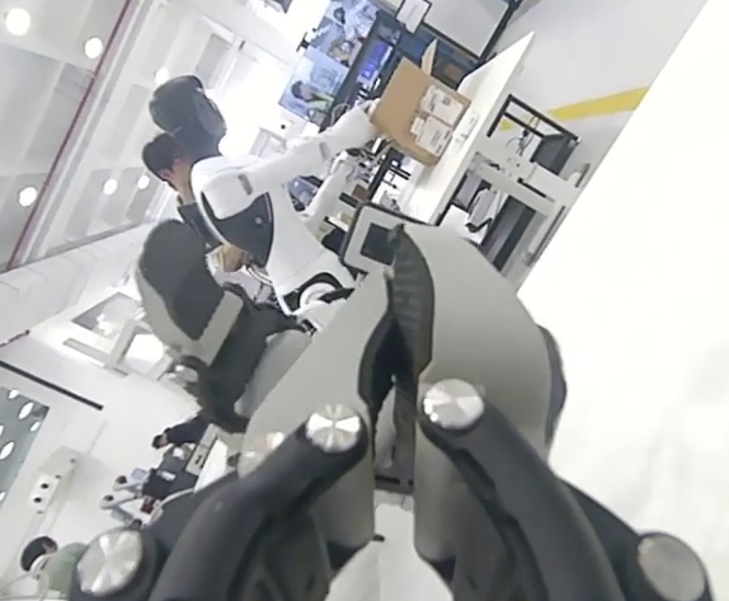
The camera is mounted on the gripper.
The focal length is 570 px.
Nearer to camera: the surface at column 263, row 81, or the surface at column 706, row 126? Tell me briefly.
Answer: The surface at column 706, row 126 is nearer.
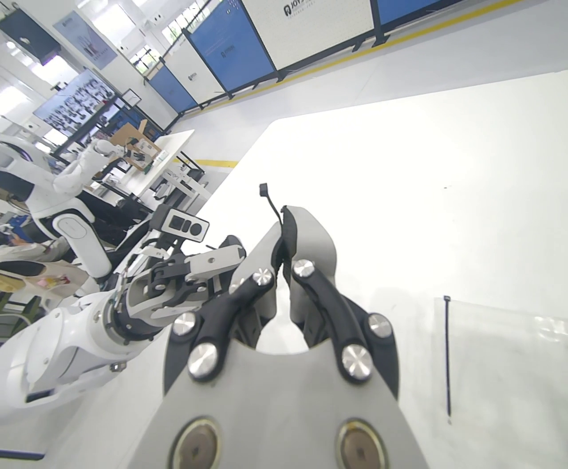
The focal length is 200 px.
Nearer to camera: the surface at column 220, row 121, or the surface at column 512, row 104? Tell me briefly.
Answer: The surface at column 512, row 104 is nearer.
